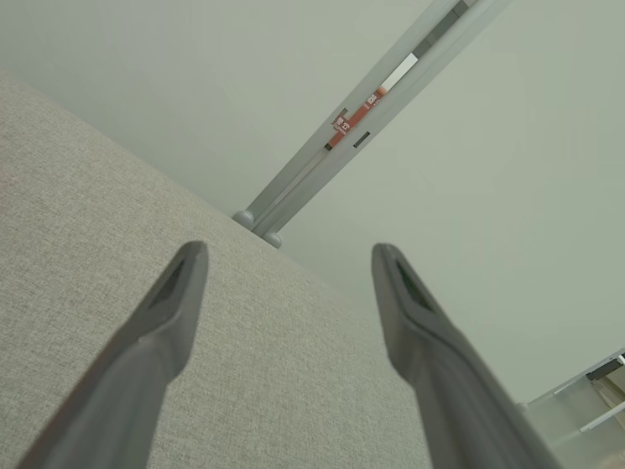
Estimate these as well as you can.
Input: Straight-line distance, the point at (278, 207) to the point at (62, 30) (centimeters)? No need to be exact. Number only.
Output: 45
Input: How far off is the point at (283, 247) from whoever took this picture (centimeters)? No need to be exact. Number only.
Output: 83
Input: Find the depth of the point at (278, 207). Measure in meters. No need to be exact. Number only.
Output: 0.78
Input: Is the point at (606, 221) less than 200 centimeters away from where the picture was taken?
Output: Yes
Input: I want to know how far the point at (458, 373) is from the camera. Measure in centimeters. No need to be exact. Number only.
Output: 7
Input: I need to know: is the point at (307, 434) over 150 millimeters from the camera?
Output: Yes
